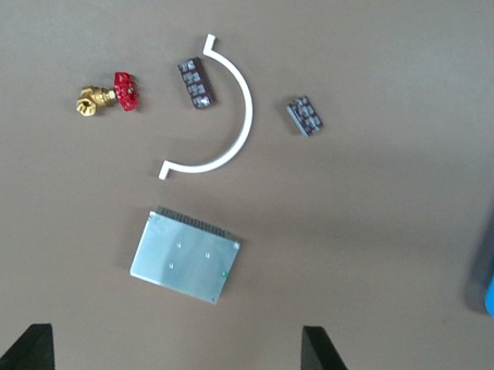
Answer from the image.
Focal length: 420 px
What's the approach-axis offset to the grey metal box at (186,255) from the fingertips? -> 16.4 inches
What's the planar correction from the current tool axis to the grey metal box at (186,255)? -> left: 0.6 inches, then down: 2.6 inches
